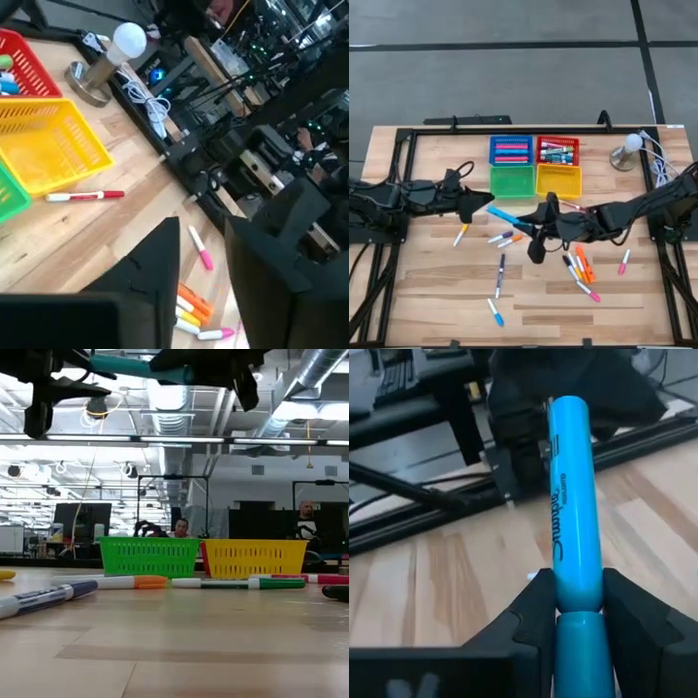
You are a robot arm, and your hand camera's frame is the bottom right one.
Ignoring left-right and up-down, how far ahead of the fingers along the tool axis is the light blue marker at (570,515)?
0.7cm more.
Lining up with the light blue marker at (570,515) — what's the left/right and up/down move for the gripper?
Jog 0.3cm to the left and 2.1cm up.
